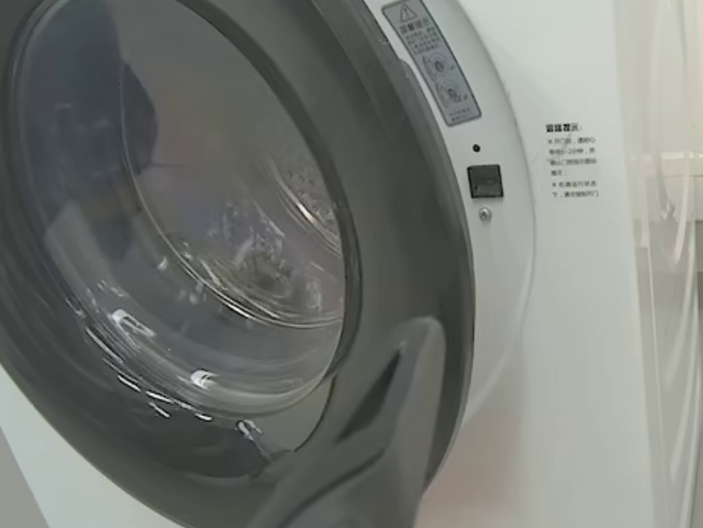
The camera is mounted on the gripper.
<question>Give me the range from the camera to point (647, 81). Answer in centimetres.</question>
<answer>47.1 centimetres</answer>
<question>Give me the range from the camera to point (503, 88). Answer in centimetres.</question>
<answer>43.5 centimetres</answer>
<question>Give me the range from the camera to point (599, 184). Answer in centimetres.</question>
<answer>41.4 centimetres</answer>
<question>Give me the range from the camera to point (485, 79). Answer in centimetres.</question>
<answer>44.0 centimetres</answer>
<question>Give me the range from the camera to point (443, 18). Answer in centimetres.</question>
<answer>44.0 centimetres</answer>
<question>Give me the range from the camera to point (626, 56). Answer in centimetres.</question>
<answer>40.0 centimetres</answer>
